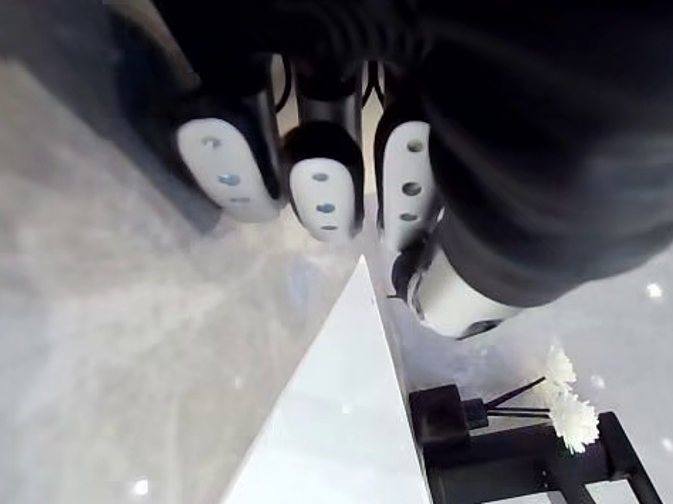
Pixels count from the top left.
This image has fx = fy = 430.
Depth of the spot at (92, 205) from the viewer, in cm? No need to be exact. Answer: Approximately 9 centimeters.
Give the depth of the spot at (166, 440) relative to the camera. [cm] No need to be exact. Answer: I'd say 11 centimeters.
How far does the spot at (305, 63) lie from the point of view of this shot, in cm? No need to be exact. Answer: About 8 centimeters.
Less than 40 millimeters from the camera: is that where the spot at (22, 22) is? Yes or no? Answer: no
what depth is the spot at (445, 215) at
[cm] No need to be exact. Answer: It's about 9 centimeters away.
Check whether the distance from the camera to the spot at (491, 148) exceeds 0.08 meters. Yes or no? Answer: no
